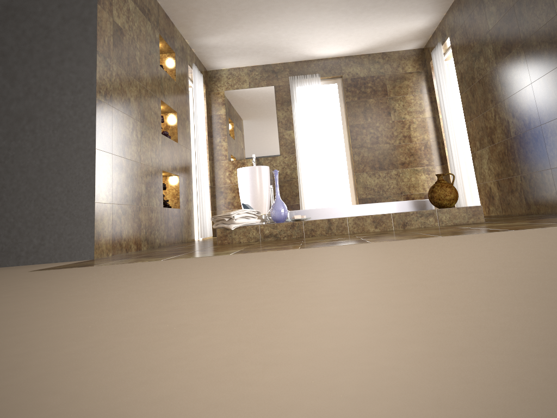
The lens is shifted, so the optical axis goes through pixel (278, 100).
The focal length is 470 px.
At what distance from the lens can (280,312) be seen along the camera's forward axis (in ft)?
2.34

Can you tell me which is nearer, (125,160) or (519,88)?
(125,160)

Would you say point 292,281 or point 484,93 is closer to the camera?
point 292,281

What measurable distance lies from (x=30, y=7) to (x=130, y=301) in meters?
3.13

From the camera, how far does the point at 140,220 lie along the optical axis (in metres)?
3.85

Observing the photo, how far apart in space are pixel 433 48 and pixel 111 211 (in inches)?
196

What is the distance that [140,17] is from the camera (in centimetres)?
438

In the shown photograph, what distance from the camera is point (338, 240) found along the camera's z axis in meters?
2.65

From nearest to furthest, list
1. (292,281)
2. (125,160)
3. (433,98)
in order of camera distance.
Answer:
(292,281), (125,160), (433,98)

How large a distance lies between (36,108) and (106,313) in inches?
111

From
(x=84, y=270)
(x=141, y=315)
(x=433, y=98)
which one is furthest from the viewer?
(x=433, y=98)

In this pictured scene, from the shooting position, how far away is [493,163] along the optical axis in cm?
490

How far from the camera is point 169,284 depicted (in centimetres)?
122

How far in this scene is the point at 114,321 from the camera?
76 cm

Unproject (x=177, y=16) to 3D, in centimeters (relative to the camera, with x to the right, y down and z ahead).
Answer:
(-116, -96, 539)

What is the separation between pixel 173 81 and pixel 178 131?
1.85 feet

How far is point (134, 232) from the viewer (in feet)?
12.1

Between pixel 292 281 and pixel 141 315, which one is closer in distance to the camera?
pixel 141 315

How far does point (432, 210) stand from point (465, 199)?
2522 mm

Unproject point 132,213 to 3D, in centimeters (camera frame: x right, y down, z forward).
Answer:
(-115, 89, 371)

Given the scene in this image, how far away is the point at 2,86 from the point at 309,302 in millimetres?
3290

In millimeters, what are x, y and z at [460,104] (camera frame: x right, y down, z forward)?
(2555, 48, 6601)

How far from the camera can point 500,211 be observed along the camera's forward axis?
191 inches
